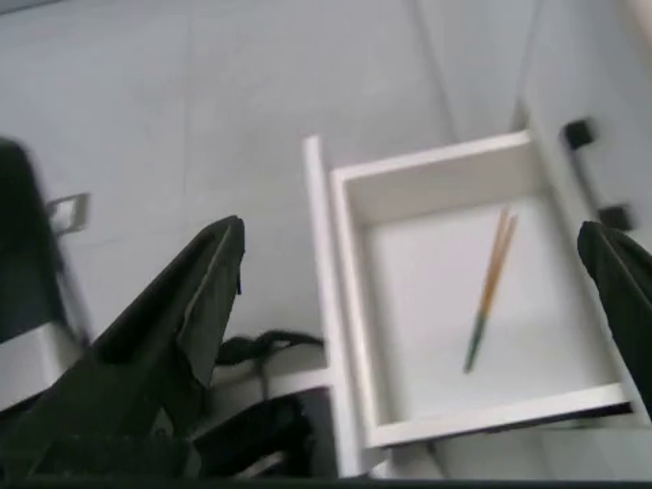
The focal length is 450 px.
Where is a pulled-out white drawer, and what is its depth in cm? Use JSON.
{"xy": [405, 209], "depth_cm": 64.0}
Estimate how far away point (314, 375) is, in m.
0.751
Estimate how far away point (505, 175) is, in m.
0.599
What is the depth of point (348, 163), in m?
1.126
